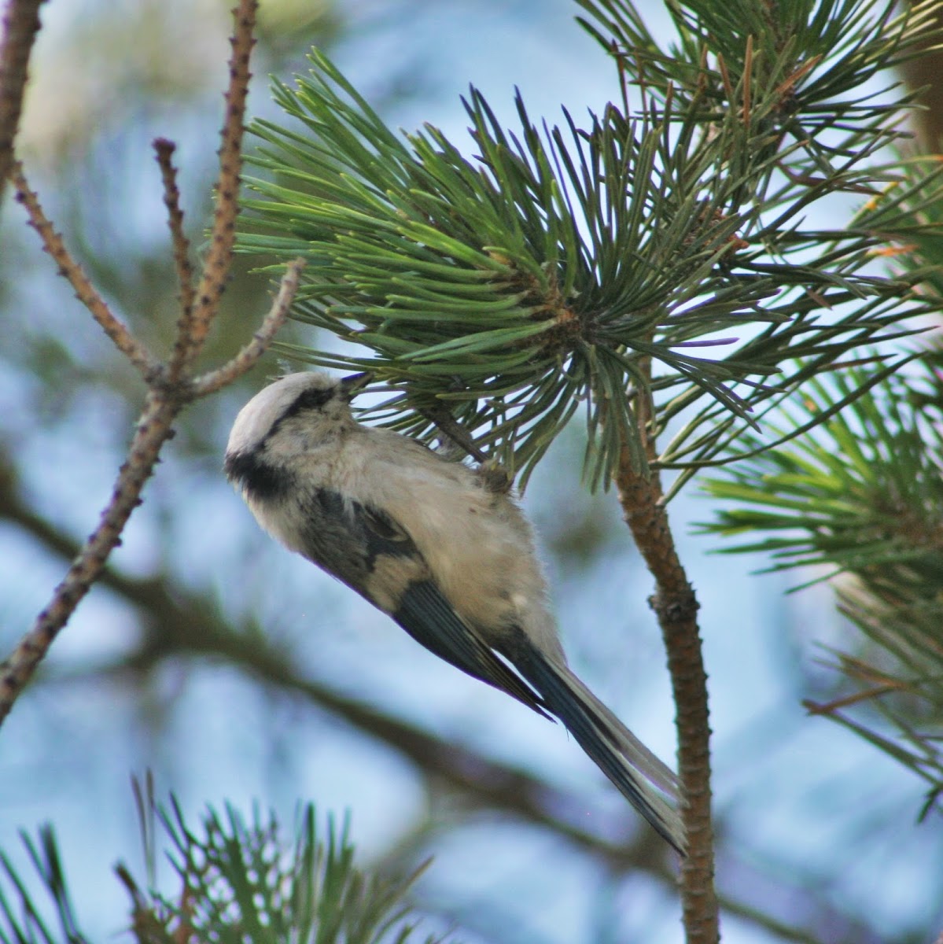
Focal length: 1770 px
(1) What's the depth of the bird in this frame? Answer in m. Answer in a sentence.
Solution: I'd estimate 0.341 metres.
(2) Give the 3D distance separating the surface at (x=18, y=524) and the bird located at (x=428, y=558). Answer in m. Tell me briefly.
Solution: Approximately 0.118 metres.
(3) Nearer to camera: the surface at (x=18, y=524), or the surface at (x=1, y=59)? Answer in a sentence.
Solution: The surface at (x=1, y=59) is the nearer one.
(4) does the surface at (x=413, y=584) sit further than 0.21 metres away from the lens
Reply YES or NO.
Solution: YES
